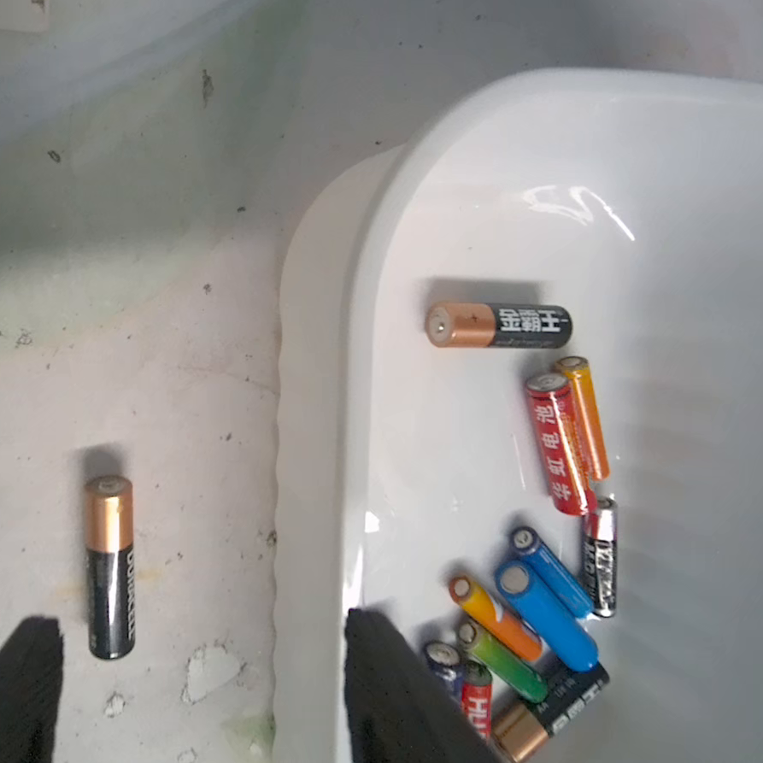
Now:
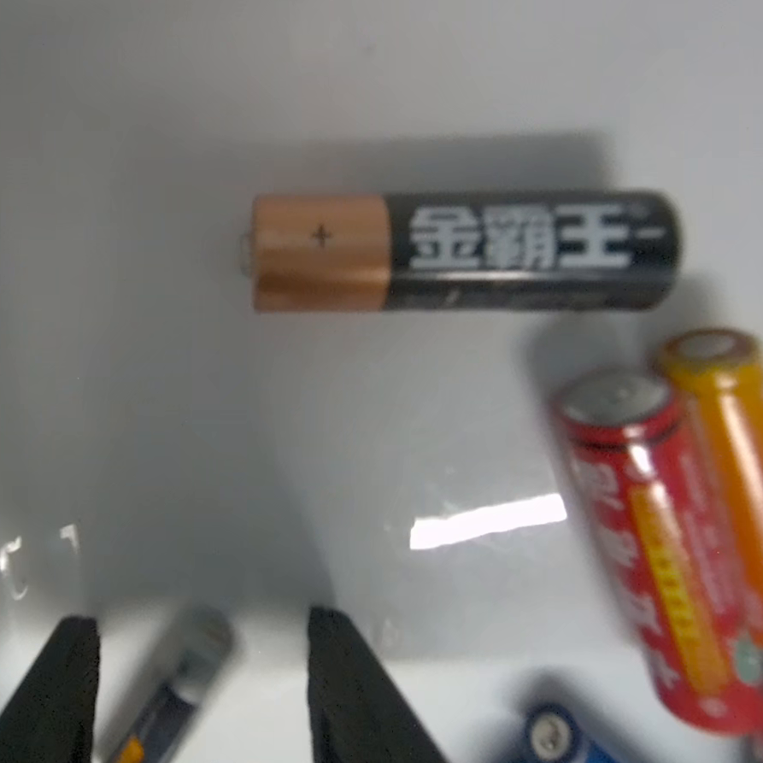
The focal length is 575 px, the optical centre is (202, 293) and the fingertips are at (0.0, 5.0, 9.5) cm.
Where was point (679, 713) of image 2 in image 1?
[564, 510]
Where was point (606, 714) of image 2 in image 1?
[538, 525]
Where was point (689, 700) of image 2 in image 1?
[569, 502]
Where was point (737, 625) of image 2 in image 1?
[585, 468]
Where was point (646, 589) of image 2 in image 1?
[560, 456]
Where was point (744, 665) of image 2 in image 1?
[586, 486]
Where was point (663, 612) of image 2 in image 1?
[565, 465]
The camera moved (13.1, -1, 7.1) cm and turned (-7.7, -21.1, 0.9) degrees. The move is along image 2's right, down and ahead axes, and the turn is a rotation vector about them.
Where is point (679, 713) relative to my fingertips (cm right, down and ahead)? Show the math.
In image 1: (564, 510)
Lens distortion: small
Without the rotation = (564, 510) rotated by (7.7, 21.1, -0.9) degrees = (942, 483)
Disparity in x = 942 - 679 = 263 px
Pixels from centre = 942 - 202 = 740 px
Depth = (focal length * move right - pixels from centre * move ahead) / disparity = (575 * 13.1 - 740 * 7.1) / 263 = (7532.5 - 5254) / 263 = 2278.5 / 263 = 8.7 cm
Right of the camera ≈ 7.2 cm
Down from the camera ≈ 5.9 cm
Offset = (right, down, depth) - fingertips = (7.2, 5.9, 8.7) - (0.0, 5.0, 9.5) = (7.2, 0.9, -0.8) cm
Is that point where the fingertips would close? no
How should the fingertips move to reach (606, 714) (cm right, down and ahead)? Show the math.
In image 1: (538, 525)
Lens distortion: small
Without the rotation = (538, 525) rotated by (7.7, 21.1, -0.9) degrees = (892, 497)
Disparity in x = 892 - 606 = 286 px
Pixels from centre = 892 - 202 = 690 px
Depth = (focal length * move right - pixels from centre * move ahead) / disparity = (575 * 13.1 - 690 * 7.1) / 286 = (7532.5 - 4899) / 286 = 2633.5 / 286 = 9.2 cm
Right of the camera ≈ 6.5 cm
Down from the camera ≈ 6.3 cm
Offset = (right, down, depth) - fingertips = (6.5, 6.3, 9.2) - (0.0, 5.0, 9.5) = (6.5, 1.3, -0.3) cm
Is that point where the fingertips would close? no
